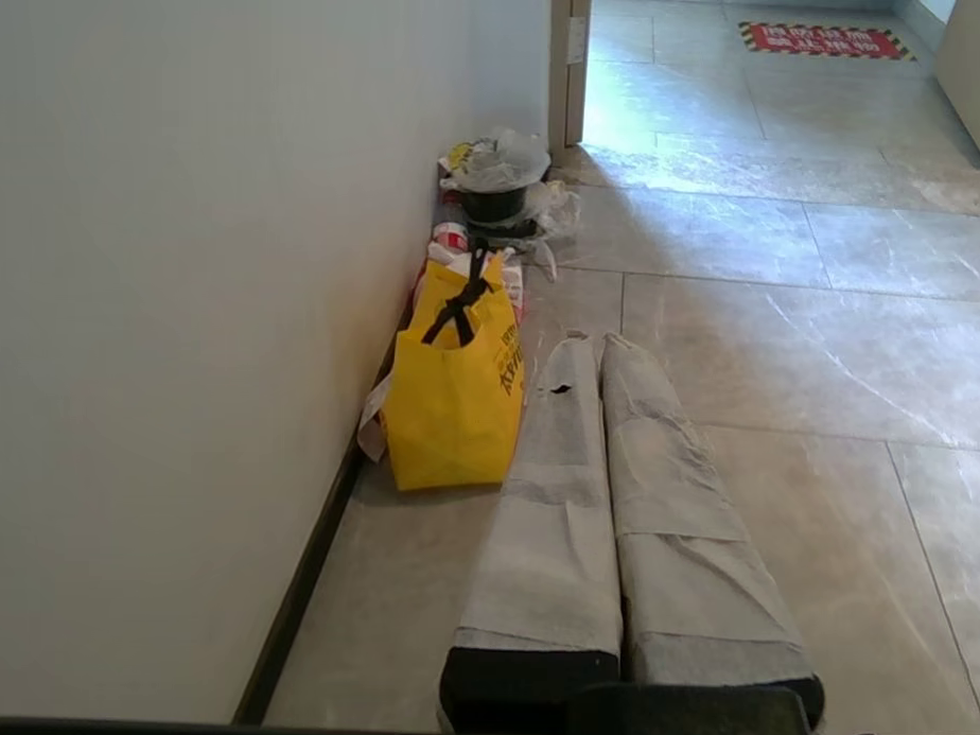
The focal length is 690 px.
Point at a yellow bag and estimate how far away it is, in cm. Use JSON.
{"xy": [452, 404], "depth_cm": 82.3}
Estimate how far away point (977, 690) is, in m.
0.755
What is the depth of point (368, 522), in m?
0.919
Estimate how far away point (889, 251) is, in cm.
145.2
